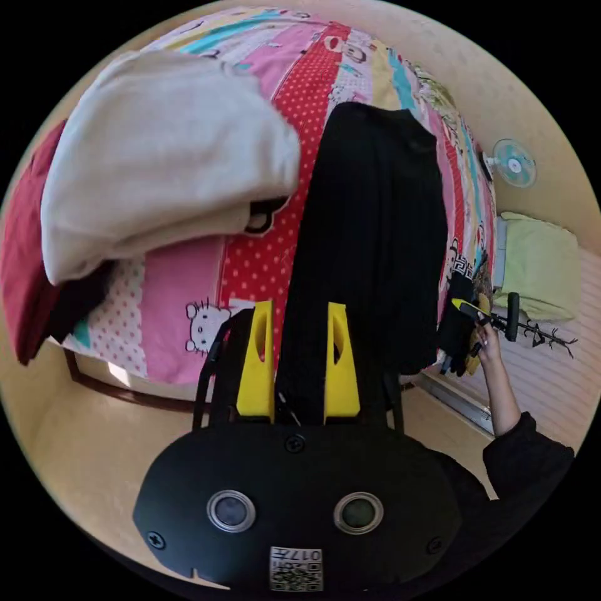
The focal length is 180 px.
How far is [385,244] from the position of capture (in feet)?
1.174

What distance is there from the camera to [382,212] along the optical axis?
335 mm

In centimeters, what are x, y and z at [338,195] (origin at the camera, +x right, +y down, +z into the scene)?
(6.5, -21.2, 29.4)

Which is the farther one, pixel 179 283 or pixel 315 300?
pixel 315 300

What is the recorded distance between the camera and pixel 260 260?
10.74 inches

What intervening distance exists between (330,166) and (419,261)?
0.325m

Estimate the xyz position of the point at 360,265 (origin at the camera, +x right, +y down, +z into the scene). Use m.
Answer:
(0.112, -0.082, 0.337)

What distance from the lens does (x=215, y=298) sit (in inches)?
10.02

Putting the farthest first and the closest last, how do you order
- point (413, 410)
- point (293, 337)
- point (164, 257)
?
point (413, 410) → point (293, 337) → point (164, 257)

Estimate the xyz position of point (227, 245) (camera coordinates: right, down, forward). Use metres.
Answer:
(-0.120, -0.095, 0.251)

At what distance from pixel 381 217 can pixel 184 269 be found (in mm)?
393

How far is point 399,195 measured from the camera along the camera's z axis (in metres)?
0.350

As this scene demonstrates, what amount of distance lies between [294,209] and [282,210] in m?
0.022

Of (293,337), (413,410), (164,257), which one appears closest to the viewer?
(164,257)

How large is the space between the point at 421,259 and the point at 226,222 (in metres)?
0.464

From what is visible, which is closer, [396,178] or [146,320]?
[146,320]

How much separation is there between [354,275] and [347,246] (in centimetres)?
5.9

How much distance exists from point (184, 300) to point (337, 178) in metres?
0.350

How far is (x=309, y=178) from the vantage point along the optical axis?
0.272m

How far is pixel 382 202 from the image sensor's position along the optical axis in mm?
329

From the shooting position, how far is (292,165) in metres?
0.142

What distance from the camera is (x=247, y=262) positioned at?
26.6 centimetres

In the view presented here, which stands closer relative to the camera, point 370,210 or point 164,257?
point 164,257
